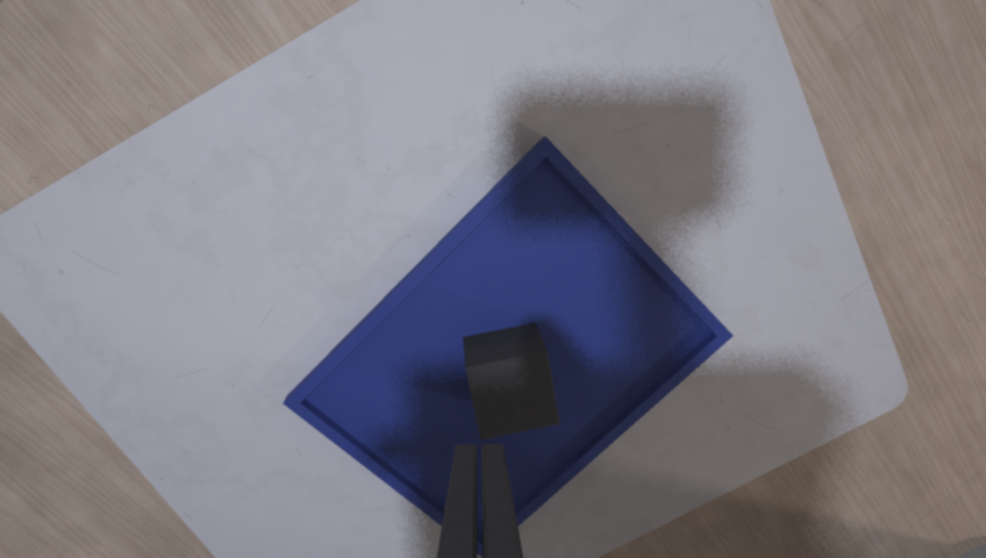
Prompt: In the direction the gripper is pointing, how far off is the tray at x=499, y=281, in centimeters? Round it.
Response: Around 21 centimeters.

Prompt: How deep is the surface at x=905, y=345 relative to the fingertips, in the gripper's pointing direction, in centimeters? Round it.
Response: Around 22 centimeters.

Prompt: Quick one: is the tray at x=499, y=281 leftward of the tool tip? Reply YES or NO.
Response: NO.

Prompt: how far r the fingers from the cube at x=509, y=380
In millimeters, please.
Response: Around 181 millimeters.

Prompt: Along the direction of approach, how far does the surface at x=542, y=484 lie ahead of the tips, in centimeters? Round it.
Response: Around 21 centimeters.

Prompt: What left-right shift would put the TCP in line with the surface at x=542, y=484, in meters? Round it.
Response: 0.04 meters to the right.

